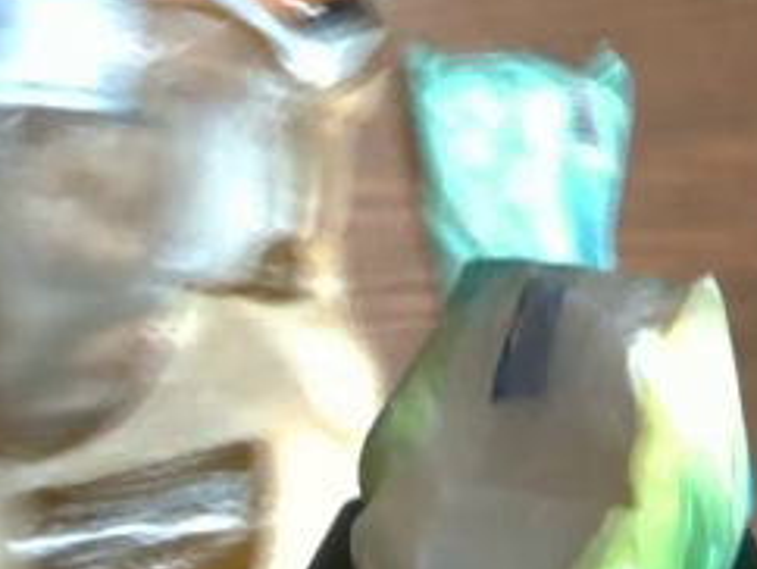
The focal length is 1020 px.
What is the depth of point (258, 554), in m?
0.32
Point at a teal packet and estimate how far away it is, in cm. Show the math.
Pixel: (520, 117)
Opposite edges: (423, 168), (624, 168)
Span in pixels = 624 - 423 = 201 px
Actual span ≈ 7.1 cm
Depth = focal length * actual span / span in pixels = 1020 * 7.1 / 201 = 36.0 cm
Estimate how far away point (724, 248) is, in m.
0.41
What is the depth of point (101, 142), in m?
0.28
